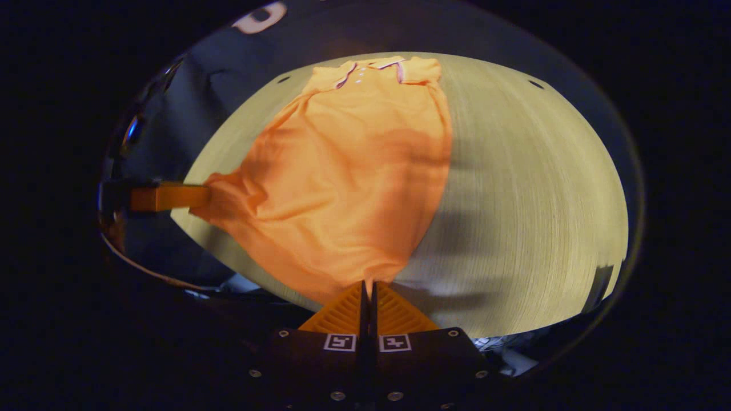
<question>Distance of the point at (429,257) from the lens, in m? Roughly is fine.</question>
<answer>0.13 m.</answer>
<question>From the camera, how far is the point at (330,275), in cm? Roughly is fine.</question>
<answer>14 cm.</answer>
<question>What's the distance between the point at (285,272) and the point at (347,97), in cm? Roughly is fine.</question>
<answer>30 cm.</answer>
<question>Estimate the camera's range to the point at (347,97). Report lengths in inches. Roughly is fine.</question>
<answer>10 in.</answer>
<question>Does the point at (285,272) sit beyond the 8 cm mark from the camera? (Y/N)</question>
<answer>Y.</answer>
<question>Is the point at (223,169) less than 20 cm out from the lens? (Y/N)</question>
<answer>N.</answer>
